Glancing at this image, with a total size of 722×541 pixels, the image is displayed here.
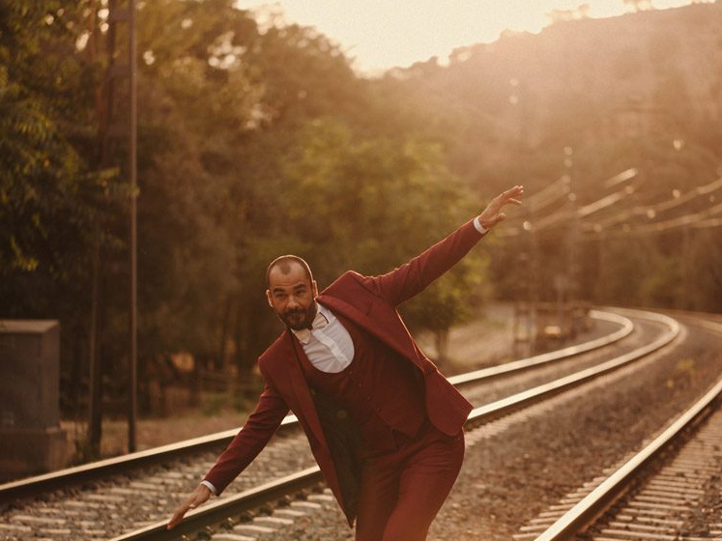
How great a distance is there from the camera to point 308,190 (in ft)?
140

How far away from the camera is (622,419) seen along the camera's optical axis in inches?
726

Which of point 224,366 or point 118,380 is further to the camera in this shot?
point 224,366

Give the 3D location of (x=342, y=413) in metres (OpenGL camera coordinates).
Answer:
(-0.08, -0.61, -5.49)

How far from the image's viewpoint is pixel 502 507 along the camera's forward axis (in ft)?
36.5

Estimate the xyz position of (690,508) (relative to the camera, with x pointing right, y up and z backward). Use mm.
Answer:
(2787, -2014, -10864)

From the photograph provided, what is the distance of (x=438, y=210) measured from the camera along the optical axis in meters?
40.1

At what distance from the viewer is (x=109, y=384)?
32354 mm

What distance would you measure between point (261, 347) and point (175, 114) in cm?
1437

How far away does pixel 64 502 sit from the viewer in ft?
35.6

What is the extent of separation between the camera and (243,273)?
1725 inches

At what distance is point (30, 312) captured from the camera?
79.9 ft

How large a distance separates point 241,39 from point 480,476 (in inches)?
1587

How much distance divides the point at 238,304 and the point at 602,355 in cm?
1539

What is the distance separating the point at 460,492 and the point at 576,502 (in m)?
1.17

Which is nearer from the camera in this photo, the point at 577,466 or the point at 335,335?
the point at 335,335

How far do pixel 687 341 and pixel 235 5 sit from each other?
21.1 m

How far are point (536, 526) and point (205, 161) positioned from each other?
108ft

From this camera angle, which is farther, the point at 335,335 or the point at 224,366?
the point at 224,366

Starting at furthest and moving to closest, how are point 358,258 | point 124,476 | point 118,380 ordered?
point 358,258, point 118,380, point 124,476

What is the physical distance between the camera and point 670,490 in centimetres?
1180

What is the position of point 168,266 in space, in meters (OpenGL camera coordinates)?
(-4.62, 0.10, -30.77)

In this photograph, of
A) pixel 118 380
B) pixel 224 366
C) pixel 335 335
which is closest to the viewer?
pixel 335 335
